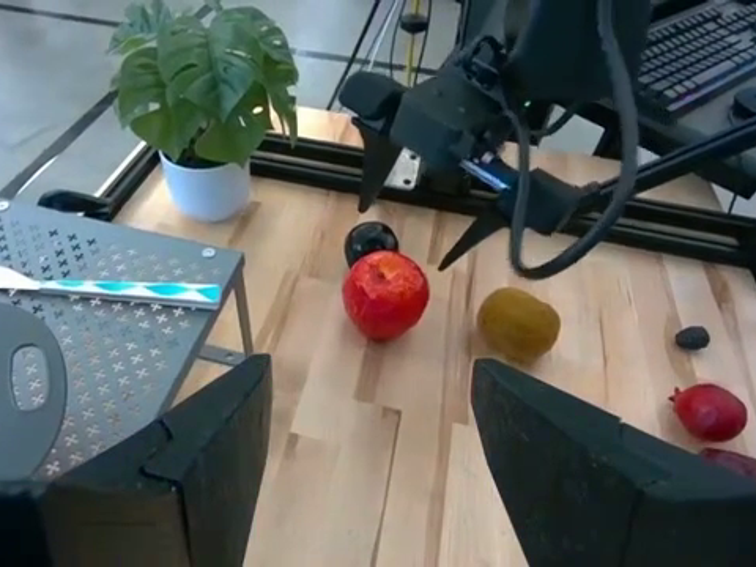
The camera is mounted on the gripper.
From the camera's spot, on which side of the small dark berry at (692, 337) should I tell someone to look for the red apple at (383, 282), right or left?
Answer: left
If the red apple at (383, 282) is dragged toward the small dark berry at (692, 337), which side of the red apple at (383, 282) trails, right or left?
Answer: left
